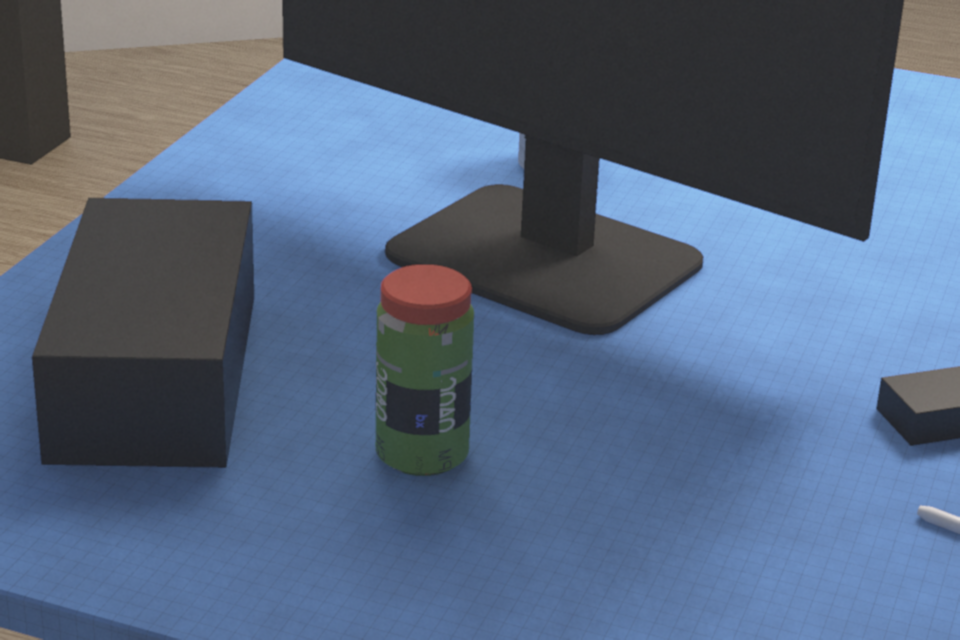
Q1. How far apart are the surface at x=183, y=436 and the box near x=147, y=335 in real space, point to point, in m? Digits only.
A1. 0.07

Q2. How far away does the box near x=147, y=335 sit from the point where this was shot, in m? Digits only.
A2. 1.28

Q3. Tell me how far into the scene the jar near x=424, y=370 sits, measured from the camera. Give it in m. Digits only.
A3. 1.25

